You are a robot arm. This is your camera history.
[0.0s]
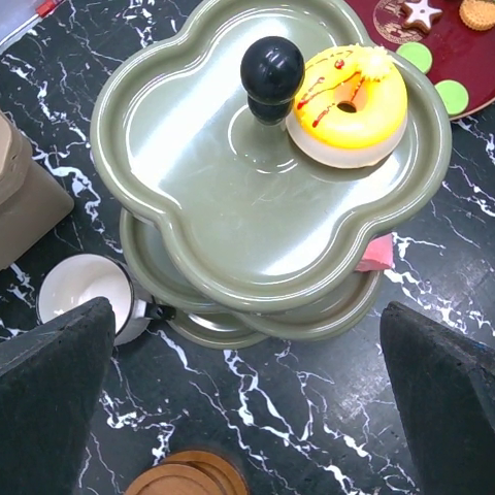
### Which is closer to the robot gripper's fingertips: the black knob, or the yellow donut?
black knob

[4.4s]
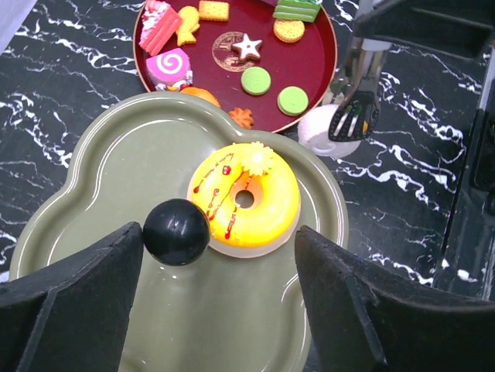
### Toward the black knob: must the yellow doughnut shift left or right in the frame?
left

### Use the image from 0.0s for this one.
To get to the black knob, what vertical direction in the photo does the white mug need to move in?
up

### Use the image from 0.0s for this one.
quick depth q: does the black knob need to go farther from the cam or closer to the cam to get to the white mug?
farther

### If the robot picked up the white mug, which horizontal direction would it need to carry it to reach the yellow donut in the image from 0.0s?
right

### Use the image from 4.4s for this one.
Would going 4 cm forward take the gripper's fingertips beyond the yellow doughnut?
yep

